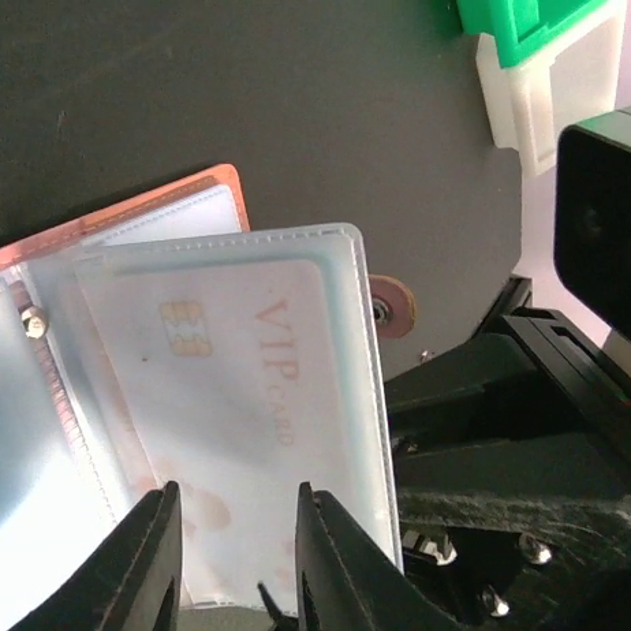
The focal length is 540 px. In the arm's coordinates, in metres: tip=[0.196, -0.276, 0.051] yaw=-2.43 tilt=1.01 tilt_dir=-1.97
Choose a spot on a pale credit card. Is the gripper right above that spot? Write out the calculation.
Pale credit card: at (235, 369)
Where the gripper would land: (110, 479)
Error right in the image ≈ 0.000 m
Error up in the image ≈ 0.026 m
Image right, in the arm's axes = (cos(yaw), sin(yaw)) = (cos(-2.43), sin(-2.43)) = (-0.757, -0.653)
Image up, in the arm's axes = (-sin(yaw), cos(yaw)) = (0.653, -0.757)
Move = error right × image right + error up × image up = 0.000 × (-0.757, -0.653) + 0.026 × (0.653, -0.757) = (0.017, -0.020) m
New position = tip + move = (0.196, -0.276) + (0.017, -0.020) = (0.213, -0.296) m
Distance to move = √(0.017² + (-0.020)²) = 0.026 m
Lined up (within 0.02 m)? 0.026 ≥ 0.02, so no
